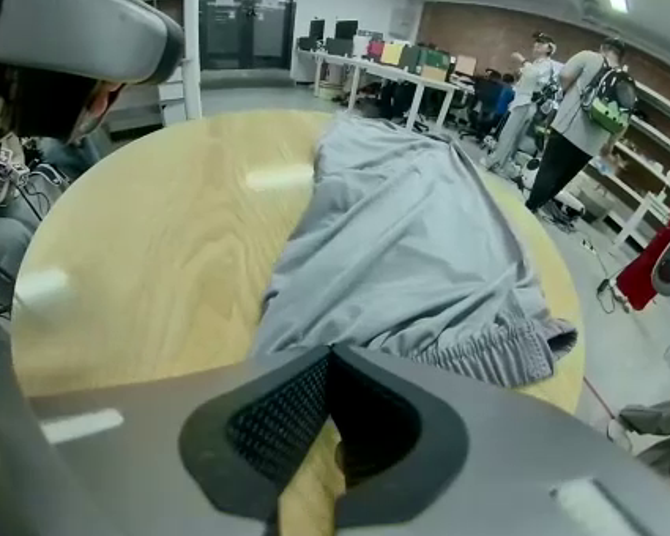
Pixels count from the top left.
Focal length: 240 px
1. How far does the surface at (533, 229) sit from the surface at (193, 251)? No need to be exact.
15 in
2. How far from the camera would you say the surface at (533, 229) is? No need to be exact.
10 in
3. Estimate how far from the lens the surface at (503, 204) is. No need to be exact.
11 in
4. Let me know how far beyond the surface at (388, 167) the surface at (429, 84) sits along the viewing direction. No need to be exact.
60 in
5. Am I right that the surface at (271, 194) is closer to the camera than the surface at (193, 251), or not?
no
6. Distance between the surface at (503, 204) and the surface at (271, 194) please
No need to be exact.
12 in
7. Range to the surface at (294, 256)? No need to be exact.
7 in
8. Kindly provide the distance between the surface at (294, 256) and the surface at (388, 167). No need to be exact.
7 in
